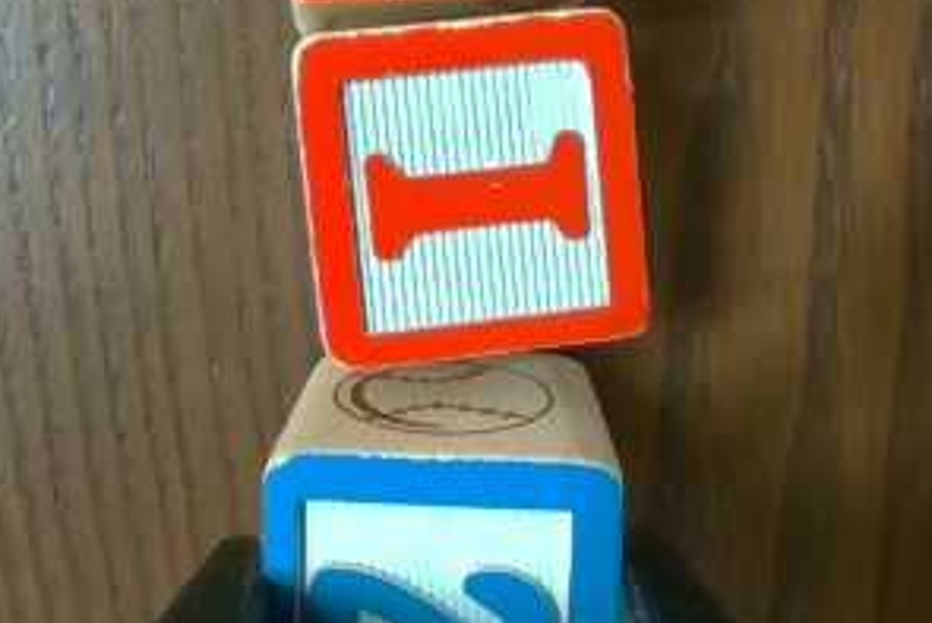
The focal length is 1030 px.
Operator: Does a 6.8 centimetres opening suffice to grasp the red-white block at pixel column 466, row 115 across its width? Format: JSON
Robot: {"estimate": true}
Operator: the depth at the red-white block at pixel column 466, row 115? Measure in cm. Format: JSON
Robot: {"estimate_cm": 8.5}
